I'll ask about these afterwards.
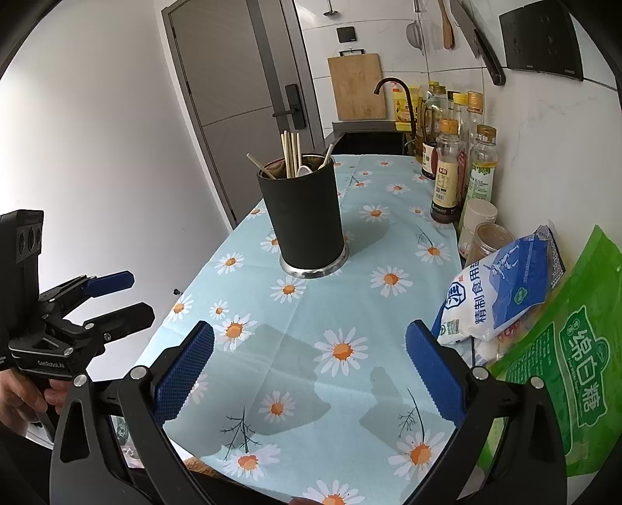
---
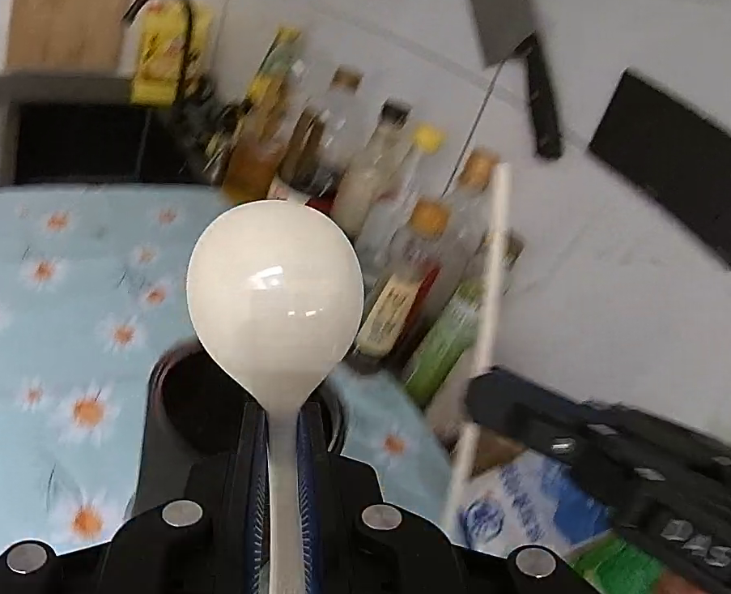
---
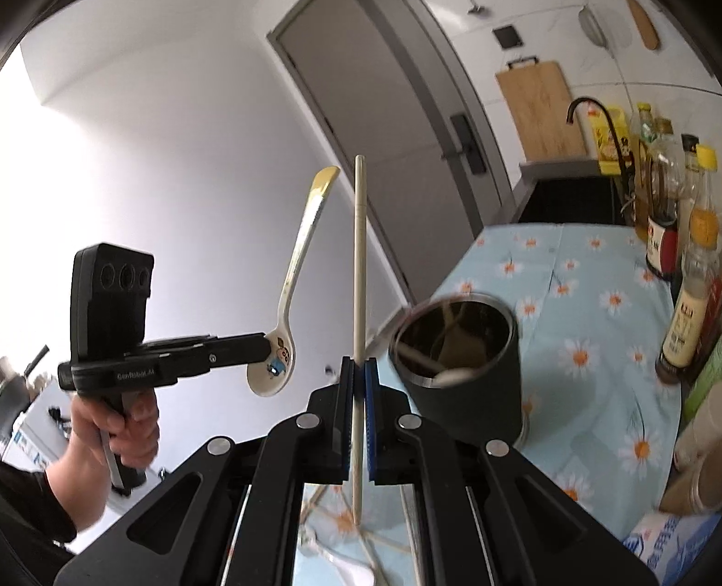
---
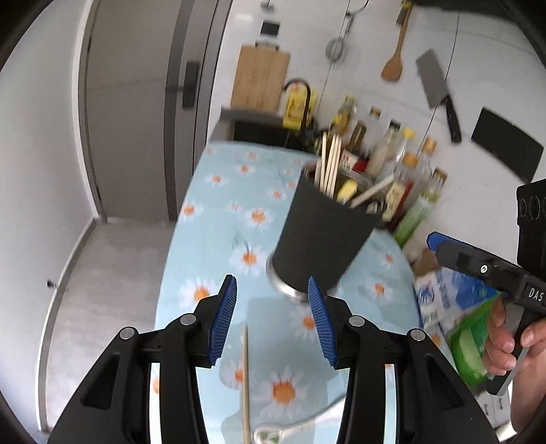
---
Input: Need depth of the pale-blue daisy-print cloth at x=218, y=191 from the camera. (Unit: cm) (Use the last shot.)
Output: 44.5 cm.
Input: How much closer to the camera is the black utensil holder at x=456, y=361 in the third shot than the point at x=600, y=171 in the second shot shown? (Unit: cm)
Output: 15.5 cm.
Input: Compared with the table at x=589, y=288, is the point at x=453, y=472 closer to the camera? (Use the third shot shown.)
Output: Yes.
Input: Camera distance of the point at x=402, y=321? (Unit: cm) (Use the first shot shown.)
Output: 28.1 cm.
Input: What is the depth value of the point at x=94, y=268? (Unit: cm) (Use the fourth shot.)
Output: 103.4 cm.
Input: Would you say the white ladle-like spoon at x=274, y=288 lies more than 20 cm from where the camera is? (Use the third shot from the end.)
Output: No.
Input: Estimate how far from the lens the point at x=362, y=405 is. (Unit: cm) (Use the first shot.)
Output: 21.3 cm.
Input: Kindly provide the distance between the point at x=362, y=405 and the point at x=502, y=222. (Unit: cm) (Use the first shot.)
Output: 33.5 cm.
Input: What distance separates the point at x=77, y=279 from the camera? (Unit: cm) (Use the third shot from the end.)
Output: 48.3 cm.
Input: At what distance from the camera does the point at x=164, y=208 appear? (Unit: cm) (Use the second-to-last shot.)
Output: 101.7 cm.
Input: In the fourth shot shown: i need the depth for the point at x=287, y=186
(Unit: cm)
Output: 52.5 cm.
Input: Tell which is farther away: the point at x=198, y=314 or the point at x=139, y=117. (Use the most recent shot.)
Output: The point at x=139, y=117.
